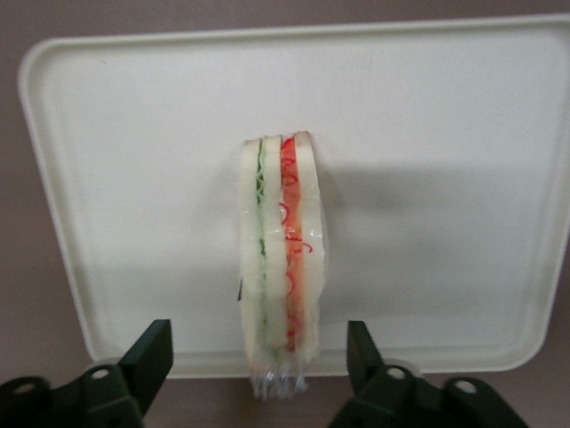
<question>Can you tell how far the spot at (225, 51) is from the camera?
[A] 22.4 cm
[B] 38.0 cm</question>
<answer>[A] 22.4 cm</answer>
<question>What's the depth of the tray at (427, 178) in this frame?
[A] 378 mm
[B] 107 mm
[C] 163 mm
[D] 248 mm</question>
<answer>[D] 248 mm</answer>
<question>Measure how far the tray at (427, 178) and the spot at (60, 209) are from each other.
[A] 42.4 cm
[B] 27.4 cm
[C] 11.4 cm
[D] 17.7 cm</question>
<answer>[B] 27.4 cm</answer>
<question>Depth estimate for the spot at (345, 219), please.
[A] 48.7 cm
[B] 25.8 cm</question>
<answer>[B] 25.8 cm</answer>
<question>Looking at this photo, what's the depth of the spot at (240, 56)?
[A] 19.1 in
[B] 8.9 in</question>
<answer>[B] 8.9 in</answer>
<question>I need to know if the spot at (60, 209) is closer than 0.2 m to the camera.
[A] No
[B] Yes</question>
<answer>[A] No</answer>
